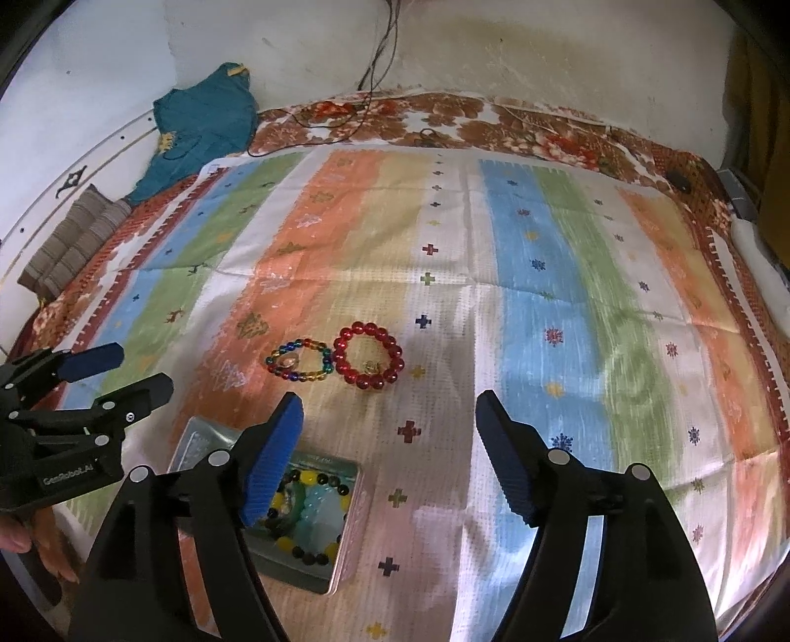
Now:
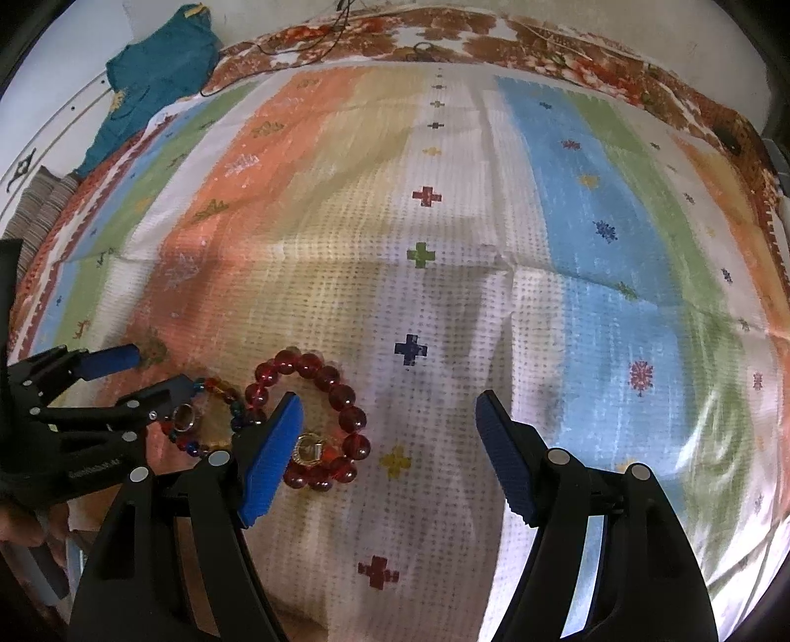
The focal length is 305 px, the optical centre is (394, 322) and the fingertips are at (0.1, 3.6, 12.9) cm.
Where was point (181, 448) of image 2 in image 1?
[285, 377]
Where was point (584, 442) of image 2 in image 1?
[520, 368]
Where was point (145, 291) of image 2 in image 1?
[243, 293]
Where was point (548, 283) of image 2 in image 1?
[494, 290]
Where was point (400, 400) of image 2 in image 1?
[418, 343]
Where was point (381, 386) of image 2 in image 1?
[409, 338]
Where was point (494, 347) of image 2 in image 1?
[465, 320]
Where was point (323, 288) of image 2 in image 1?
[375, 294]
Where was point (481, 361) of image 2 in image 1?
[458, 325]
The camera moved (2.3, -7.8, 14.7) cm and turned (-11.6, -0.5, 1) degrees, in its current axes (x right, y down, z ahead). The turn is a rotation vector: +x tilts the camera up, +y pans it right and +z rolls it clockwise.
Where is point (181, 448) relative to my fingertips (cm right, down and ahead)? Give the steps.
Match in image 1: (285, 377)
Lens distortion: too large to triangulate
Depth by eye ≈ 13.8 cm
Right of the camera ≈ -12.8 cm
Down from the camera ≈ 7.6 cm
Offset = (right, down, depth) - fingertips = (-12.8, 7.6, 13.8) - (0.1, 3.6, 12.9) = (-12.9, 4.0, 0.9) cm
Between the fingers? no
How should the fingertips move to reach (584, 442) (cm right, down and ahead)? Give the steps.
Match in image 1: (520, 368)
Lens distortion: too large to triangulate
Depth by eye ≈ 12.7 cm
Right of the camera ≈ 9.9 cm
Down from the camera ≈ 6.2 cm
Offset = (right, down, depth) - fingertips = (9.9, 6.2, 12.7) - (0.1, 3.6, 12.9) = (9.8, 2.6, -0.2) cm
Between the fingers? no
